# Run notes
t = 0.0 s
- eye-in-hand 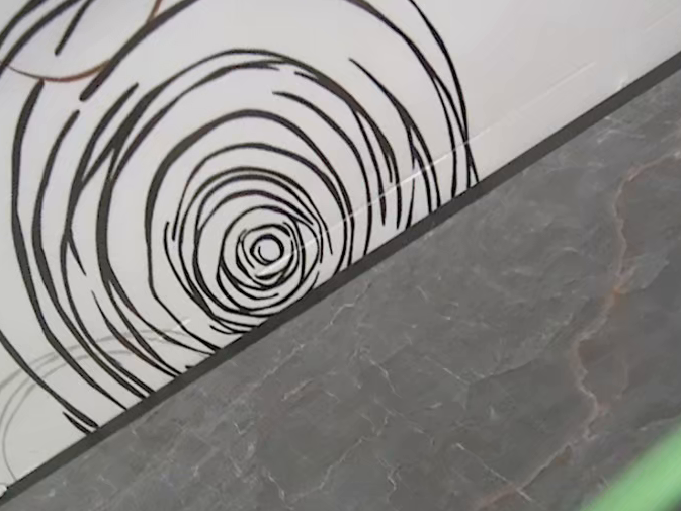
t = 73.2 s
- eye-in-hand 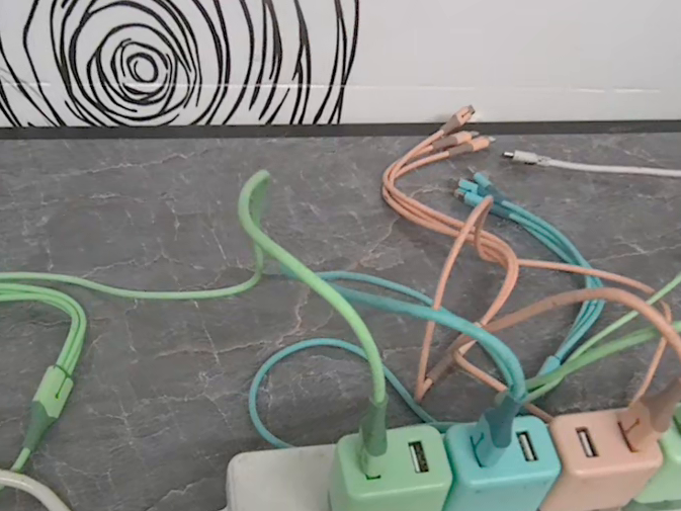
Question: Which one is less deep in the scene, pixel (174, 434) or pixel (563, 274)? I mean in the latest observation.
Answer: pixel (174, 434)

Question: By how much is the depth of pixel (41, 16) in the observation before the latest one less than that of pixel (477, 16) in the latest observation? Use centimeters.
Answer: 16.4 cm

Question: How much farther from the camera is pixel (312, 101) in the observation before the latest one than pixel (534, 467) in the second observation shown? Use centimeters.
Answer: 17.8 cm

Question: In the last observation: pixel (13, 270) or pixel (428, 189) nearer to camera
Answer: pixel (13, 270)

